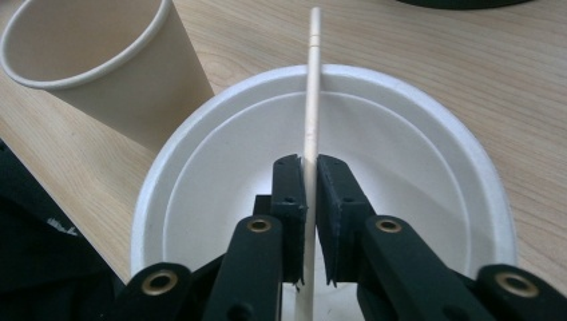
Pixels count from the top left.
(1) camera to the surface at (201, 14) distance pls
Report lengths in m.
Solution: 0.238m
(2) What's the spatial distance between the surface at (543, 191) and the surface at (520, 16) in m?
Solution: 0.115m
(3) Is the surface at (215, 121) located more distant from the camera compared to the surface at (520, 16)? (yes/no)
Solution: no
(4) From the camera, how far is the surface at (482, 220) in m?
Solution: 0.098m
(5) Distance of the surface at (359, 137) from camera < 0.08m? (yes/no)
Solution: no
